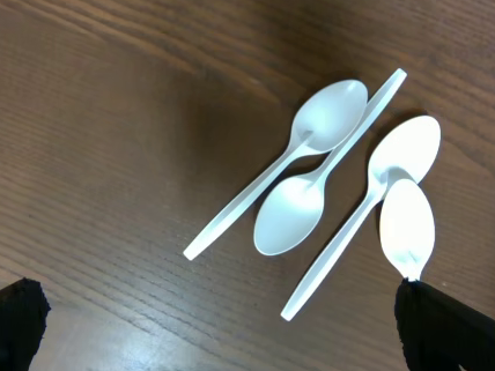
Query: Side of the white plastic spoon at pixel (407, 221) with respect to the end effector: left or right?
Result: Right.
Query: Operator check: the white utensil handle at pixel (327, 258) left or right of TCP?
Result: Right.
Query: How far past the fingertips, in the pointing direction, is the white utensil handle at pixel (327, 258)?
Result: 13.2 centimetres.
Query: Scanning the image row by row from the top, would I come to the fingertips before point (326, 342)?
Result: Yes.
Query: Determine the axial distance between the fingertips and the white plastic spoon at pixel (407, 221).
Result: 14.0 centimetres.
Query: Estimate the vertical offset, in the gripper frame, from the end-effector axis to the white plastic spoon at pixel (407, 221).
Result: Down 7.1 centimetres.
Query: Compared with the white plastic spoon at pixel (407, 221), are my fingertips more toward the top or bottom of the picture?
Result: Bottom.
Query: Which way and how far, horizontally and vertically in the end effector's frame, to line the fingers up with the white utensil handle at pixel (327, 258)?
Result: Right 7.7 centimetres / down 9.6 centimetres.
